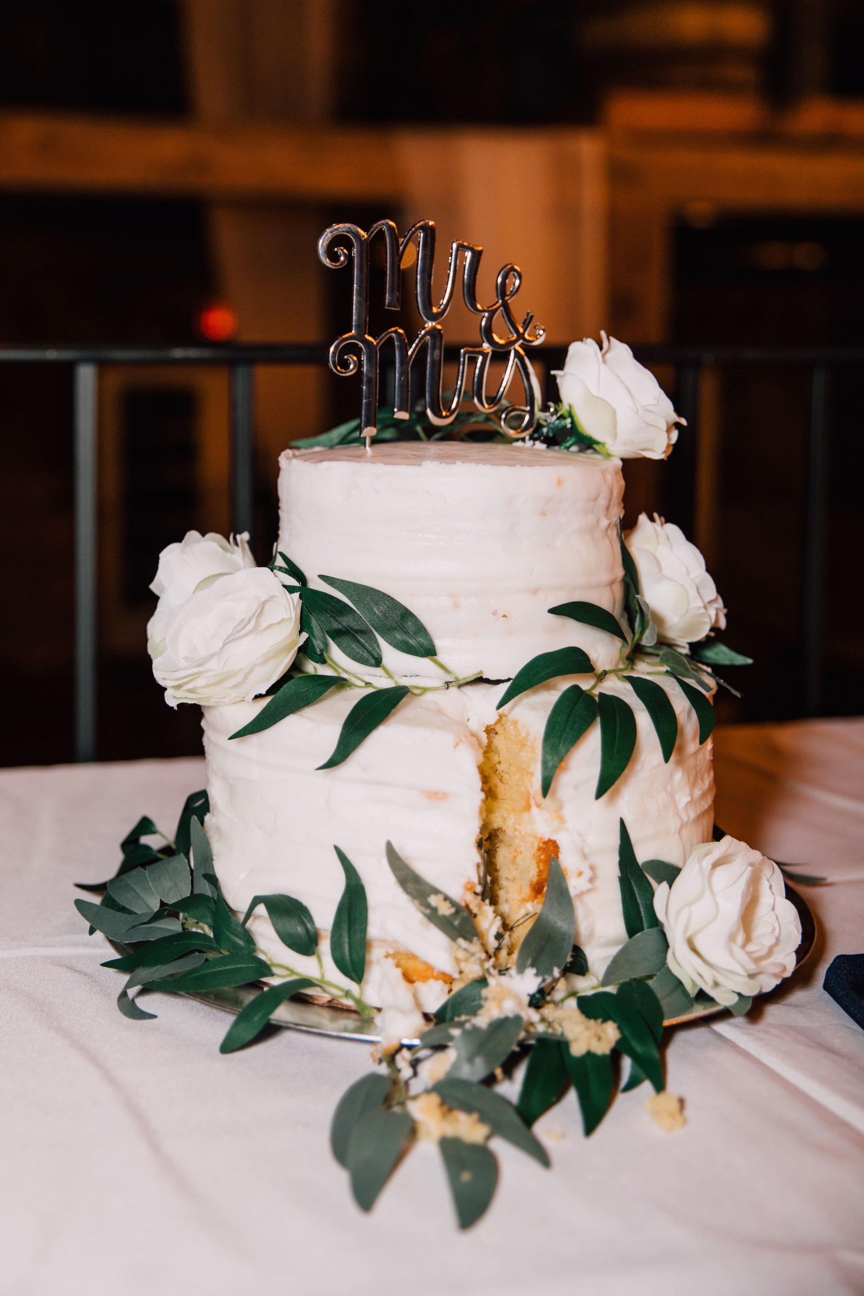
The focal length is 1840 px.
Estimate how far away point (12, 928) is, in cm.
91.8
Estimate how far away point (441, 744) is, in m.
0.783
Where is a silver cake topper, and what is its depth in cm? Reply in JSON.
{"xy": [432, 329], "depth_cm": 91.0}
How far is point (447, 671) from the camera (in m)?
0.821
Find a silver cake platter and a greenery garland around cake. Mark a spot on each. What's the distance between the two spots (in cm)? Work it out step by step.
Silver cake platter: pixel (360, 1028), depth ≈ 76.7 cm
Greenery garland around cake: pixel (464, 1025), depth ≈ 75.1 cm
Offset across the image ≈ 4.3 cm
Depth offset = 76.7 − 75.1 = 1.6 cm
Total distance = √(offset across the image² + depth offset²) = √(4.3² + 1.6²) = 4.6 cm
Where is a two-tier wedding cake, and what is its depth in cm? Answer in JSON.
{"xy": [456, 749], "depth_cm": 78.2}
